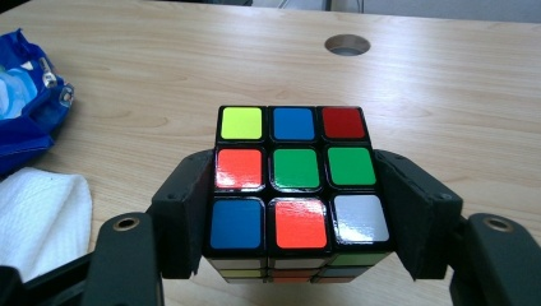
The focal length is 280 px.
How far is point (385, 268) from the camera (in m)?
0.15
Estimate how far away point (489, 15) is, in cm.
131.5
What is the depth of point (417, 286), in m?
0.14
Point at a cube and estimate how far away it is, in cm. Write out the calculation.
Location: (294, 168)
Endpoints: (212, 194), (382, 194)
Apparent size = 382 - 212 = 170 px
True size ≈ 5.2 cm
Distance = focal length × true size / apparent size = 280 × 5.2 / 170 = 8.6 cm
